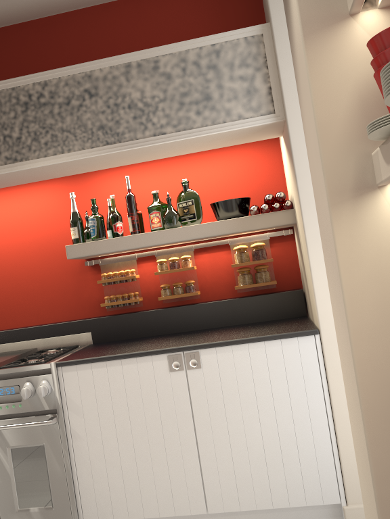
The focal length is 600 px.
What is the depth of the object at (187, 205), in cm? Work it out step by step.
Endpoints: (185, 178), (191, 224)
Real size ≈ 28.7 cm
Size in pixels = sqrt((191 - 185)^2 + (224 - 178)^2) = 46 px
Distance from the camera = focal length * real size / size in pixels = 600 * 28.7 / 46 = 374.3 cm
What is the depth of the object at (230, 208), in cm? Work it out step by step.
Endpoints: (210, 205), (250, 199)
Real size ≈ 24.9 cm
Size in pixels = sqrt((250 - 210)^2 + (205 - 199)^2) = 40 px
Distance from the camera = focal length * real size / size in pixels = 600 * 24.9 / 40 = 373.5 cm
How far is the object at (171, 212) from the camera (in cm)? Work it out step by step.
Endpoints: (168, 193), (173, 228)
Real size ≈ 21.0 cm
Size in pixels = sqrt((173 - 168)^2 + (228 - 193)^2) = 35 px
Distance from the camera = focal length * real size / size in pixels = 600 * 21.0 / 35 = 360.0 cm
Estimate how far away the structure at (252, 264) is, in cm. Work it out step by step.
Endpoints: (250, 235), (255, 290)
Real size ≈ 34.3 cm
Size in pixels = sqrt((255 - 250)^2 + (290 - 235)^2) = 55 px
Distance from the camera = focal length * real size / size in pixels = 600 * 34.3 / 55 = 374.2 cm
